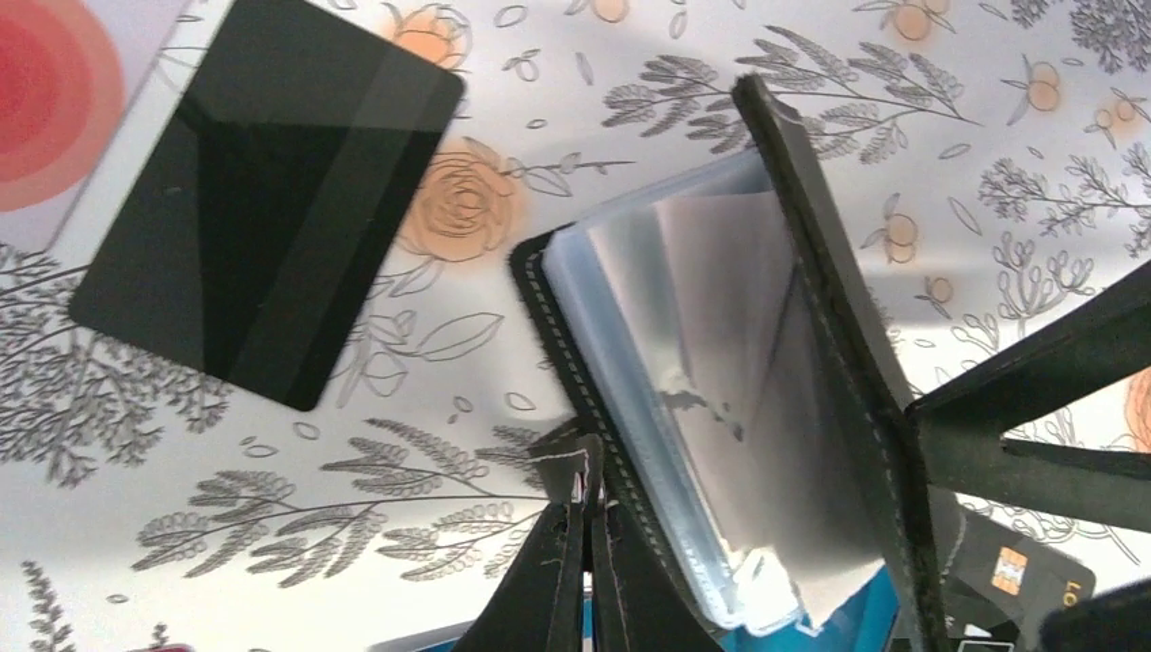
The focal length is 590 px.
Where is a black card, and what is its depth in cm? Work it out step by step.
Location: (238, 261)
Endpoints: (157, 145), (384, 253)
Span in pixels = √((384 − 157)² + (253 − 145)²) = 251 px
True span ≈ 5.3 cm
Distance = focal length × true span / span in pixels = 590 × 5.3 / 251 = 12.5 cm
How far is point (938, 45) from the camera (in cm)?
16.7
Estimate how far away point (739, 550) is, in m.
0.12
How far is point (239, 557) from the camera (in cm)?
12.4
